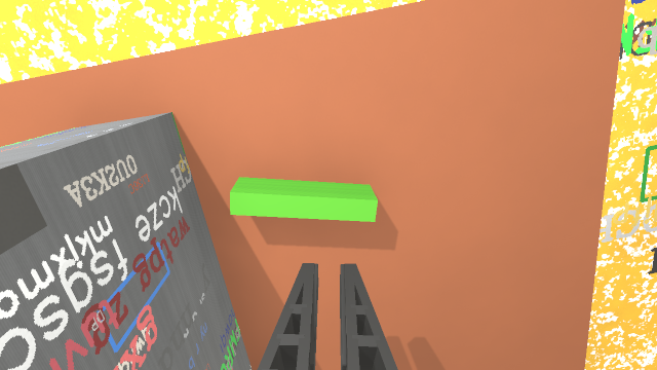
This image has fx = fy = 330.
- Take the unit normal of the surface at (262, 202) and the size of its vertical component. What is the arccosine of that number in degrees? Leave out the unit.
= 0
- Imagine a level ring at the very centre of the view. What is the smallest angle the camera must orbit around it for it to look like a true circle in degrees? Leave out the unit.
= 20
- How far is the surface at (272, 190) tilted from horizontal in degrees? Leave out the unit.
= 88
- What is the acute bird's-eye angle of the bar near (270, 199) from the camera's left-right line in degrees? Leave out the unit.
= 5
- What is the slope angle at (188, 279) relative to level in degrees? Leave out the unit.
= 90
